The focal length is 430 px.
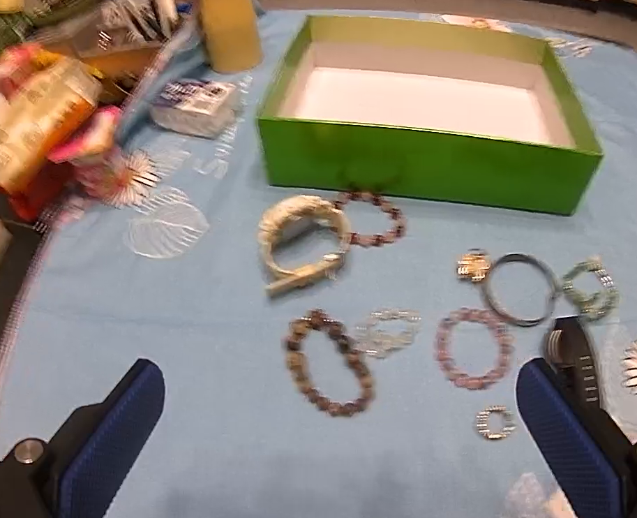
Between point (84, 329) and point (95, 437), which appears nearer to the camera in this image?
point (95, 437)

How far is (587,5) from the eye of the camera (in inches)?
62.70

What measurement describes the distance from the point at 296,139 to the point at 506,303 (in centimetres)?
20.0

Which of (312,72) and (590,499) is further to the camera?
(312,72)

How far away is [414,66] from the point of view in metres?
0.449

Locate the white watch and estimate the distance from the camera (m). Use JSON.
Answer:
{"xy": [301, 243], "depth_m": 0.331}

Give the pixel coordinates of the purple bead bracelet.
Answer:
[471, 348]

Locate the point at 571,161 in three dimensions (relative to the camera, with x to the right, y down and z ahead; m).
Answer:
(0.194, -0.073, 0.282)

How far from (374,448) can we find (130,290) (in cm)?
21.5

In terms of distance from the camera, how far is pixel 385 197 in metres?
0.354

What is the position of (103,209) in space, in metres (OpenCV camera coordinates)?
(-0.204, -0.044, 0.368)

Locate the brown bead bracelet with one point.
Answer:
(332, 373)

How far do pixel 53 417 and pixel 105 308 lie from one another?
9.6cm

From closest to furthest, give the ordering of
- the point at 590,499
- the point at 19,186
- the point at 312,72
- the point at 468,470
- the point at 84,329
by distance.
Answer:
the point at 590,499 → the point at 468,470 → the point at 84,329 → the point at 19,186 → the point at 312,72

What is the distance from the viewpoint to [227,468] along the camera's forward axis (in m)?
0.237

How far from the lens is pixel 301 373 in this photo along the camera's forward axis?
269 mm

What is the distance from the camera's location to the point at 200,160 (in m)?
0.395

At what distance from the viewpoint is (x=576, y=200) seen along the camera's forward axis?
312 mm

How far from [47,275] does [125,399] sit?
0.309 m

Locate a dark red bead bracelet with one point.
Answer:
(374, 219)

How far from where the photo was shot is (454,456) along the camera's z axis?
0.760 ft
